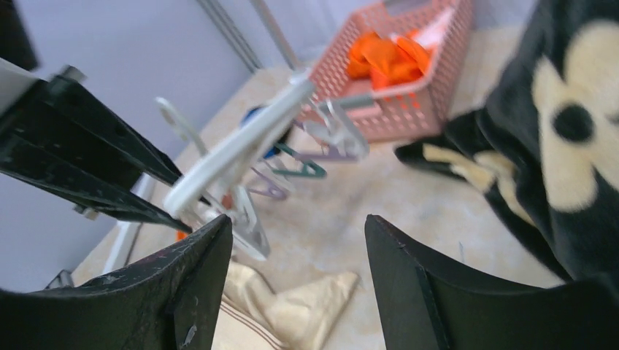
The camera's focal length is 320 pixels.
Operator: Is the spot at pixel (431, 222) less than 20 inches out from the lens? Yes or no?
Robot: Yes
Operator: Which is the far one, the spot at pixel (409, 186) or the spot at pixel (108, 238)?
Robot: The spot at pixel (108, 238) is deeper.
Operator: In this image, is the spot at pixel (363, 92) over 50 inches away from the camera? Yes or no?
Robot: No
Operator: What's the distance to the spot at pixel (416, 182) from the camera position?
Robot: I'd estimate 14.2 inches.
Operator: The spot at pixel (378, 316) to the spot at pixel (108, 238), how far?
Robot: Roughly 26.4 inches in a straight line.
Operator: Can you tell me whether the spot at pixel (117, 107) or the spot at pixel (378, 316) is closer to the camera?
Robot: It's the spot at pixel (378, 316).
